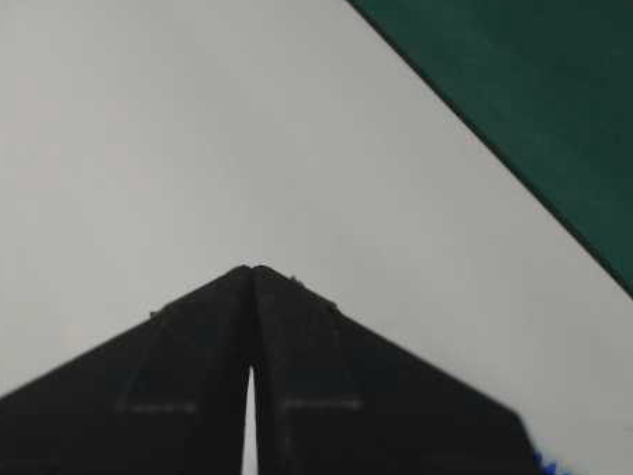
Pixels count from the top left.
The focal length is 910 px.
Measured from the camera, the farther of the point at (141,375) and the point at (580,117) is the point at (580,117).
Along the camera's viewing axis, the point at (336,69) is forty centimetres out.
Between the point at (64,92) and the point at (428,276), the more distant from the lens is the point at (64,92).
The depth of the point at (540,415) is twenty-nine centimetres.
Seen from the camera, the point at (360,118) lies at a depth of thirty-eight centimetres.
